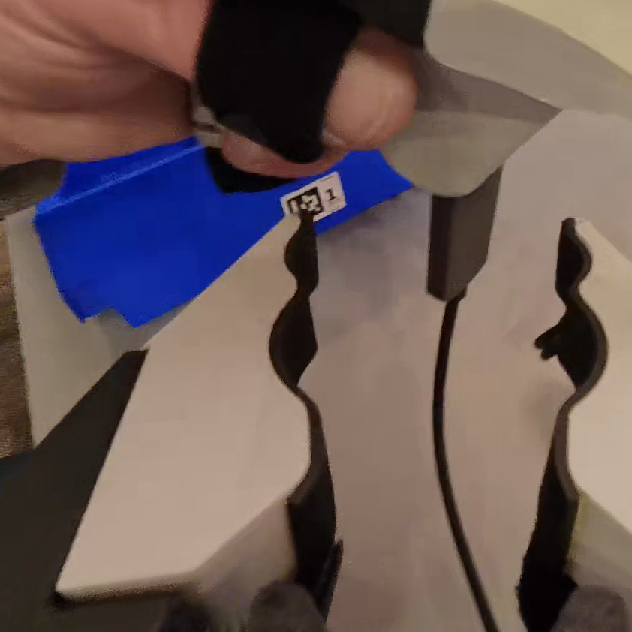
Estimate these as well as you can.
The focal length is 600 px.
Which sits further from the lens, the point at [481, 116] or the point at [173, 204]?
Answer: The point at [173, 204]
Which sits further from the lens, the point at [337, 485] or the point at [587, 549]?
Answer: The point at [337, 485]
Which sits further from the lens, the point at [374, 582] or the point at [606, 452]?
Answer: The point at [374, 582]
